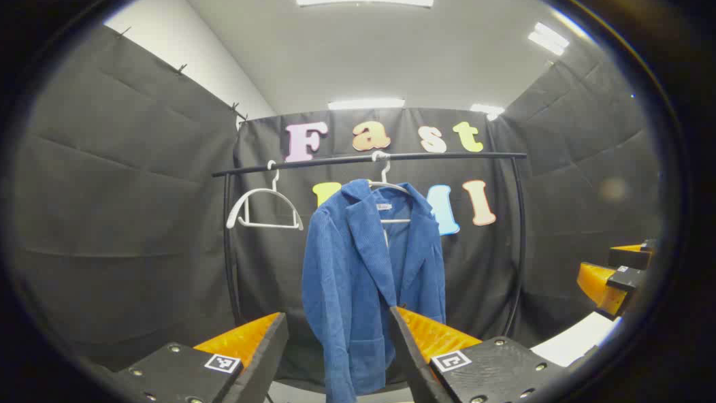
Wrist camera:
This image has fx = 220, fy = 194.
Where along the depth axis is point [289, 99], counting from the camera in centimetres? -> roughly 284cm
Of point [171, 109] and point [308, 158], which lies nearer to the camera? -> point [171, 109]
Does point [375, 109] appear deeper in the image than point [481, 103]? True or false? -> false
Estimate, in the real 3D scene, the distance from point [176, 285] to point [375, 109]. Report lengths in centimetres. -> roughly 165cm
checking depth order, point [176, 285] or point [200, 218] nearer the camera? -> point [176, 285]
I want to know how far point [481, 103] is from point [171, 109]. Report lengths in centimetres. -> roughly 366cm
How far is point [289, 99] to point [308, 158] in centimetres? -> roughly 222cm
